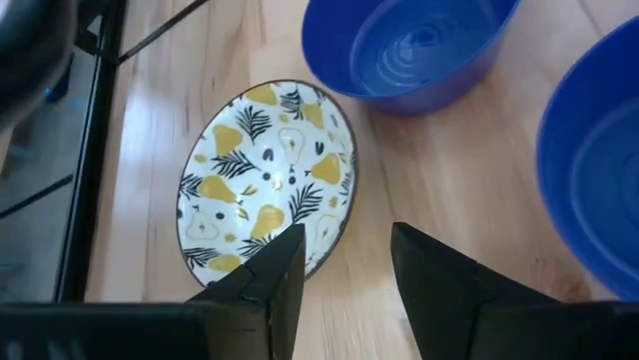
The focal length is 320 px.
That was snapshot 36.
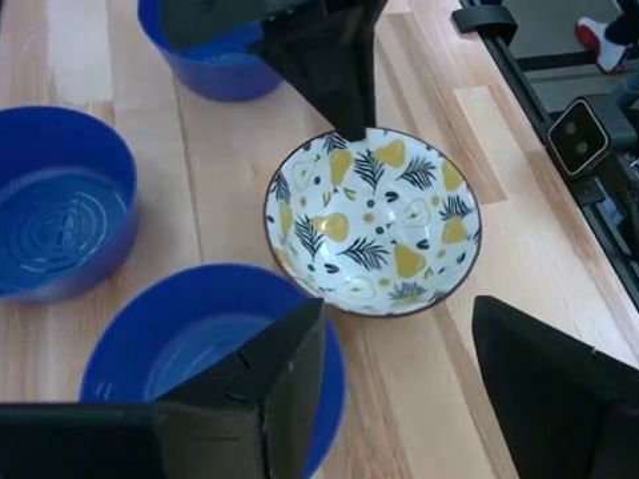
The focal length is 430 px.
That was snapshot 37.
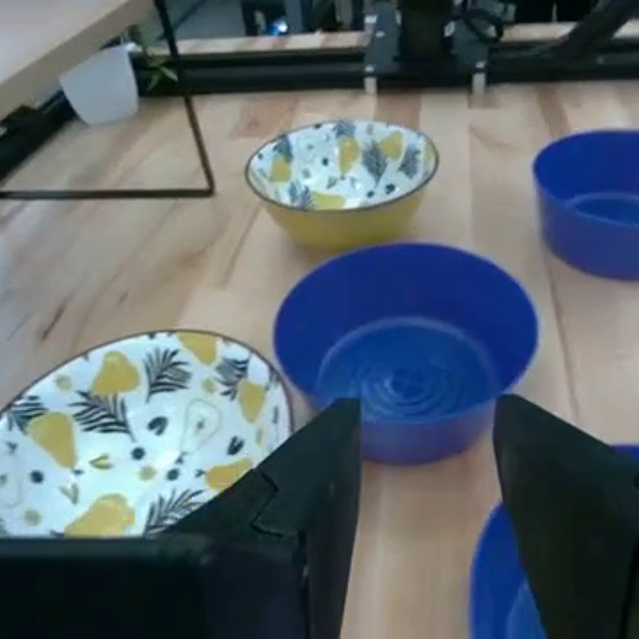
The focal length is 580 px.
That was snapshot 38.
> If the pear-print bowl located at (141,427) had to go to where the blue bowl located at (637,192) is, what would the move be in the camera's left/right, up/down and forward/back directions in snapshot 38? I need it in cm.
right by 28.7 cm, up by 13.8 cm, forward by 13.7 cm
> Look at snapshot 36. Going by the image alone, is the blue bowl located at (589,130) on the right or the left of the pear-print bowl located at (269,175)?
right
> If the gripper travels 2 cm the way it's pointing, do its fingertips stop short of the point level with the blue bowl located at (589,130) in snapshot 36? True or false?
true
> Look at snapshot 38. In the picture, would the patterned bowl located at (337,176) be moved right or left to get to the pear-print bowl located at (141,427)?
left
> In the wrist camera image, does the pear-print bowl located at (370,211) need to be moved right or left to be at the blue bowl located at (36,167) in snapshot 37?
left
